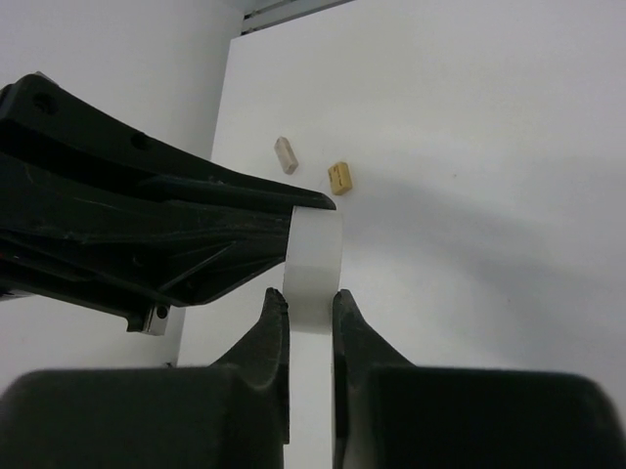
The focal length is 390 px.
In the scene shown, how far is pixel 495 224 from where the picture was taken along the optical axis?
0.993 feet

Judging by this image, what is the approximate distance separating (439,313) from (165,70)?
0.683 metres

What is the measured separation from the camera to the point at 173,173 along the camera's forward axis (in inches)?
5.71

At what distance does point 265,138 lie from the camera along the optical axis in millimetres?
581

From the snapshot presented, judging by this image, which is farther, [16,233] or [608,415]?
[16,233]

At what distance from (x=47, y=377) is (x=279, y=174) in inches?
20.62

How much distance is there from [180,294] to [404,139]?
0.920 ft

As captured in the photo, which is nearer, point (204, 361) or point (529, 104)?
point (204, 361)

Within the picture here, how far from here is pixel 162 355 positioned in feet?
2.895

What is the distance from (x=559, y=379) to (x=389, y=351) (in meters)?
0.058

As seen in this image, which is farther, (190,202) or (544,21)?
(544,21)

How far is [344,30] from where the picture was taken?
45.7cm

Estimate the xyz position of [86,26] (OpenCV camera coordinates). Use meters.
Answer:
(-0.391, -0.356, 0.643)

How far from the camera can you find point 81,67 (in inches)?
25.73

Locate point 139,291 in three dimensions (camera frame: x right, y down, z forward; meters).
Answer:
(-0.076, 0.023, 0.163)

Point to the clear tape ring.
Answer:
(315, 259)

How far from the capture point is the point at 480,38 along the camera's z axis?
322 millimetres

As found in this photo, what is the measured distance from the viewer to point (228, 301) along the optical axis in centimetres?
64.4
